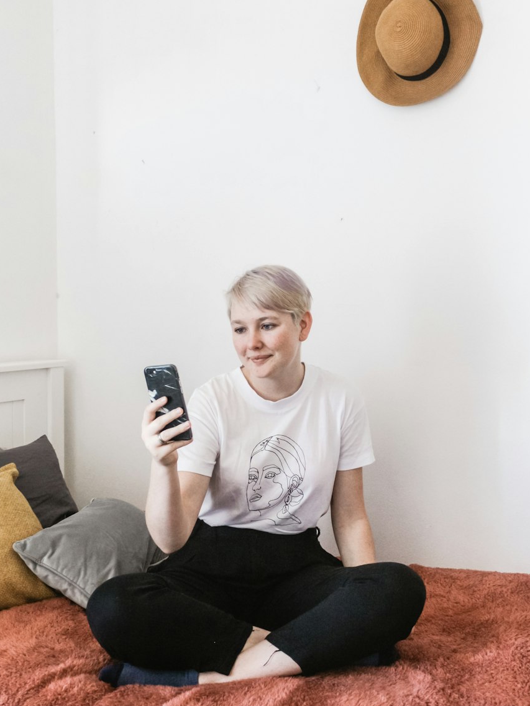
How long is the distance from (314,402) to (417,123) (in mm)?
832

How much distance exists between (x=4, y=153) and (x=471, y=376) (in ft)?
5.28

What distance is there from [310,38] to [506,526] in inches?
56.9

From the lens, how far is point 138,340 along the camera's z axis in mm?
2258

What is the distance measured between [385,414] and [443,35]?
99cm

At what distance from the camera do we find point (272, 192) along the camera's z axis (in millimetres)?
2003

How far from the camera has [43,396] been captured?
2.25 m

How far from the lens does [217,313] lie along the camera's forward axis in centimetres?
211

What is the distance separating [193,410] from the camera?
1.45 m

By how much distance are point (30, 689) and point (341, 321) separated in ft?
4.04

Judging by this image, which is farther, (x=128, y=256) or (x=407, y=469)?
(x=128, y=256)

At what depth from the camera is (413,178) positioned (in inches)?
71.2

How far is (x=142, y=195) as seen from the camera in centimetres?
223

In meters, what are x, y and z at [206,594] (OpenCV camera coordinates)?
(-0.12, 0.48, 1.32)

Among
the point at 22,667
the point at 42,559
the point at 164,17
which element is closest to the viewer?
the point at 22,667

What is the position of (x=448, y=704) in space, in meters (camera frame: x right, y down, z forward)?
(0.28, 0.53, 1.00)

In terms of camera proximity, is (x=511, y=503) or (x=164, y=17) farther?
(x=164, y=17)

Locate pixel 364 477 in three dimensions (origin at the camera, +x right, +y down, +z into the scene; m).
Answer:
(0.28, 0.35, 1.89)

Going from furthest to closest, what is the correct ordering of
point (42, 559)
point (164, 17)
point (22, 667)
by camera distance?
point (164, 17)
point (42, 559)
point (22, 667)

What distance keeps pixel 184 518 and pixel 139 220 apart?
4.08ft

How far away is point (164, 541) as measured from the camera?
50.9 inches

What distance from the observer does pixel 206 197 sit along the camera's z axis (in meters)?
2.12
